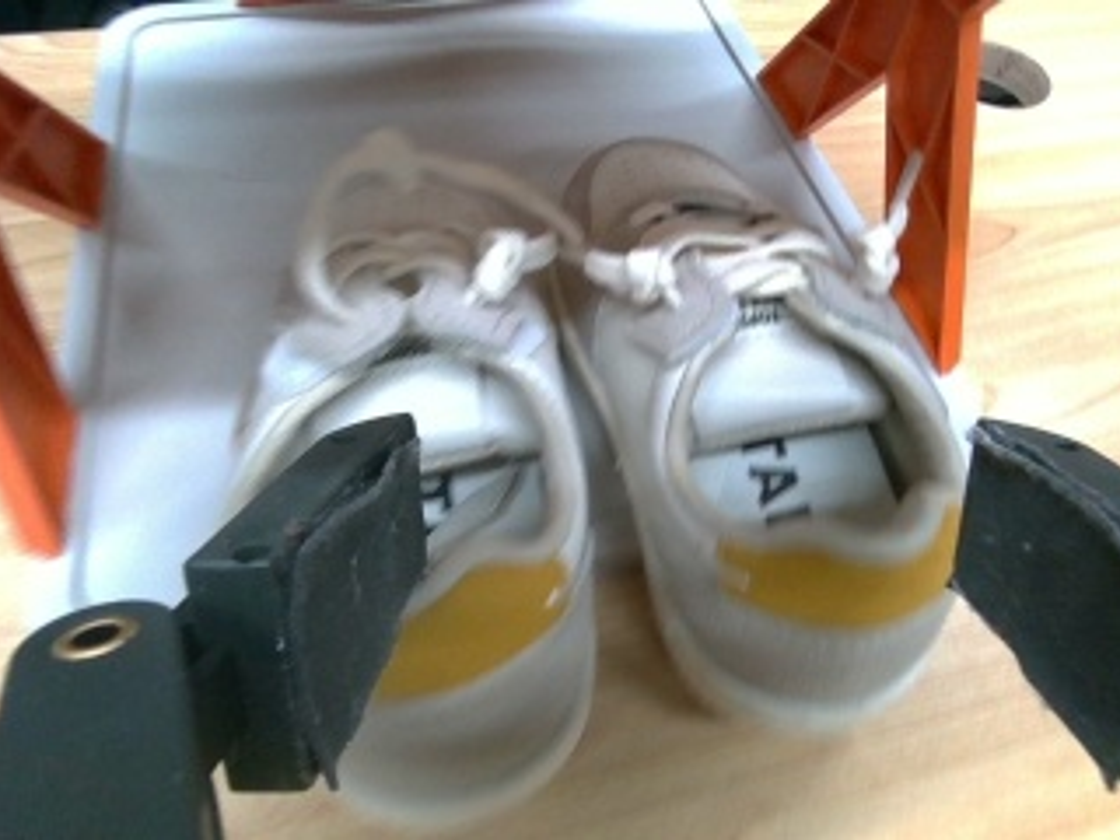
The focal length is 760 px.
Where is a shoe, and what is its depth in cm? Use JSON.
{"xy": [764, 400], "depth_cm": 15.2}
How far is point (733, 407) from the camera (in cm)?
15.2
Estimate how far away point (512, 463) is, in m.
0.139
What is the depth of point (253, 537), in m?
0.069
